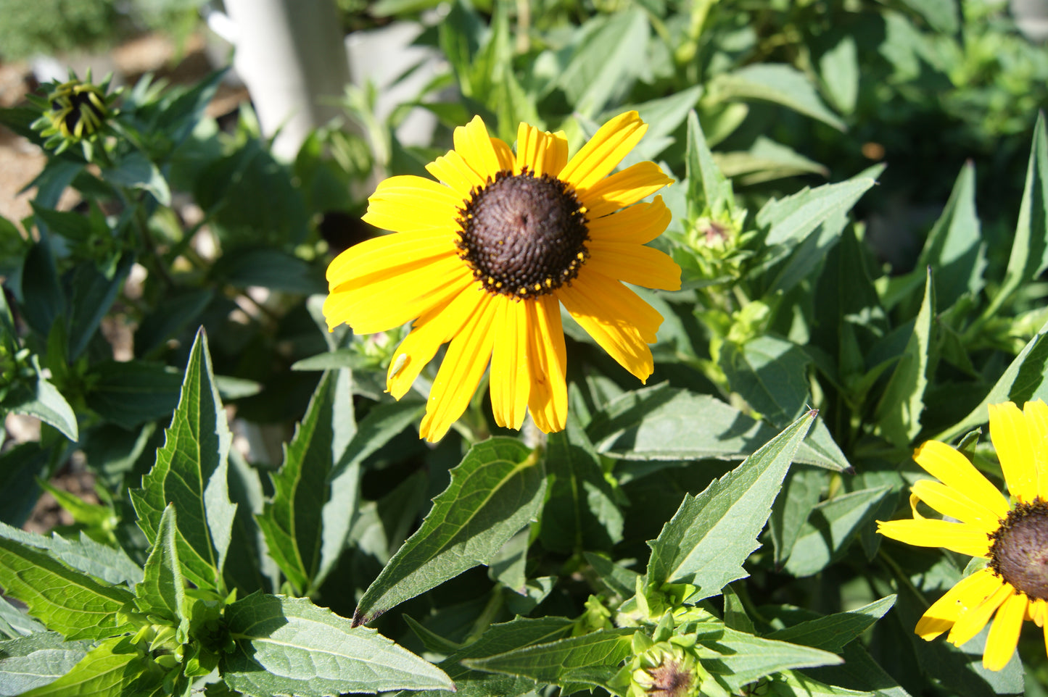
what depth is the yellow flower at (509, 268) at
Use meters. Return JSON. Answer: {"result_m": 0.141}
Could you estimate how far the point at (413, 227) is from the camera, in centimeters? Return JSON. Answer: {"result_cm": 14.9}
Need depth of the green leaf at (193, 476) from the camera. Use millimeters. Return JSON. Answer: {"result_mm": 164}
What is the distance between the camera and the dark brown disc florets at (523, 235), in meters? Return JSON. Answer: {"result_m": 0.139}
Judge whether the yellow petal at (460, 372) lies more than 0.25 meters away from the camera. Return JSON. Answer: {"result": false}
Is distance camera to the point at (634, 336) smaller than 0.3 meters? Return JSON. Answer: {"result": true}
